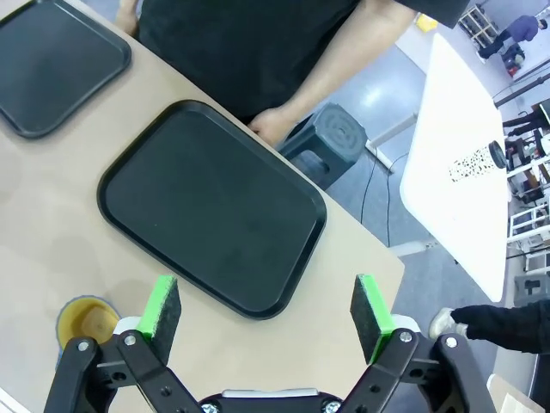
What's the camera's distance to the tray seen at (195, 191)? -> I'd say 476 millimetres.
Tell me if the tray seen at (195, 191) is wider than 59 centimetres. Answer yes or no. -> no
